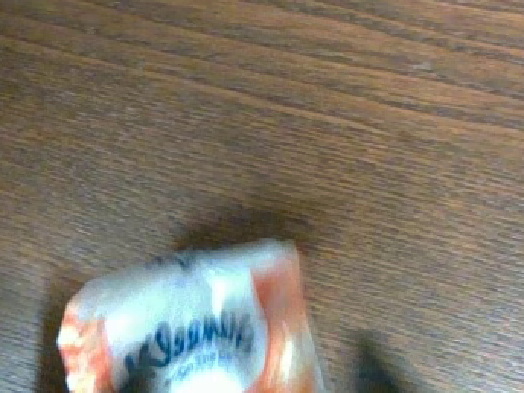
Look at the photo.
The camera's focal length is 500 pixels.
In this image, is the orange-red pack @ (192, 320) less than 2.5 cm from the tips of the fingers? Yes
